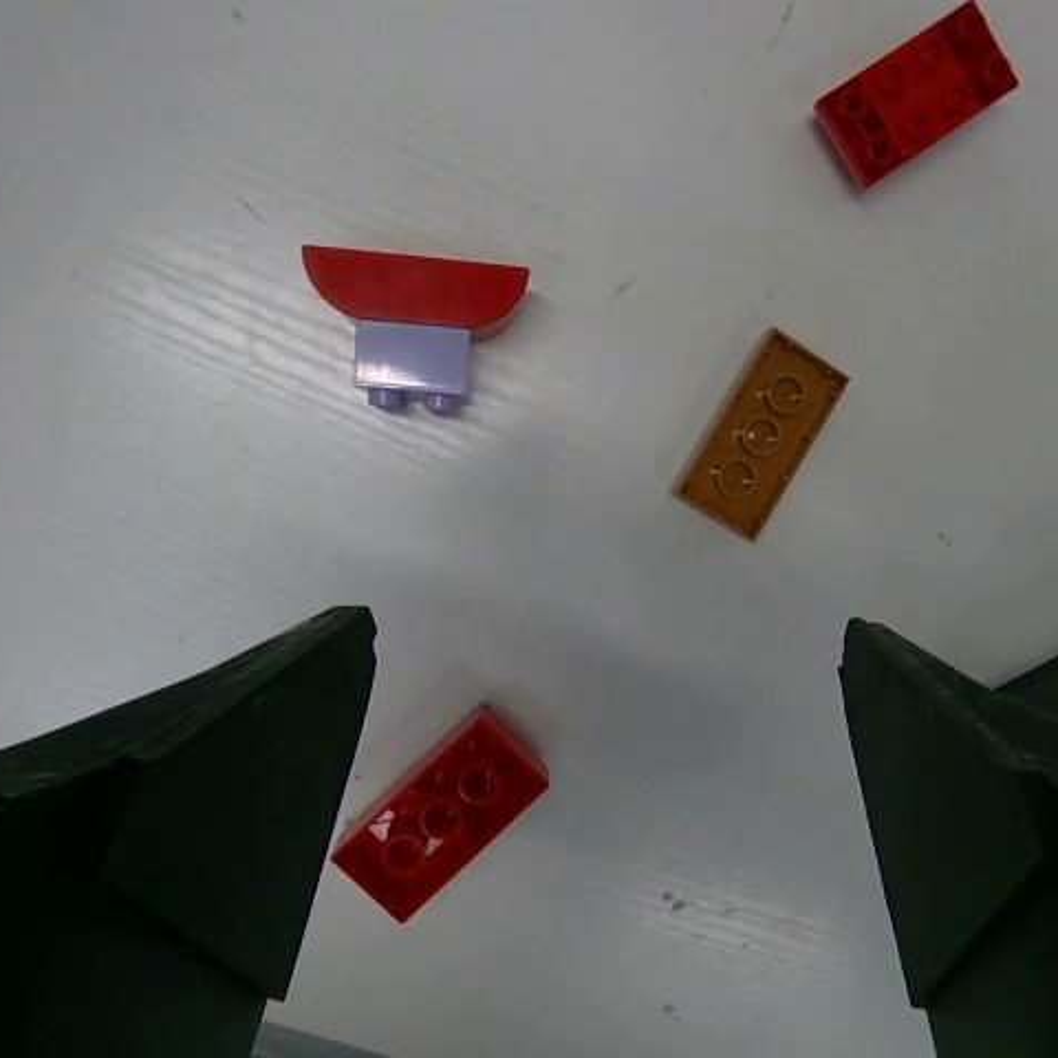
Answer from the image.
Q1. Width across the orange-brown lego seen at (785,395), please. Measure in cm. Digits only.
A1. 3.2

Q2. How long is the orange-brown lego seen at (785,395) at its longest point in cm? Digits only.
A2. 6.3

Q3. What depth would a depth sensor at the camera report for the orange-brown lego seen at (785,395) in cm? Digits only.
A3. 28.9

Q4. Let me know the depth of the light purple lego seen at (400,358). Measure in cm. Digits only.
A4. 24.4

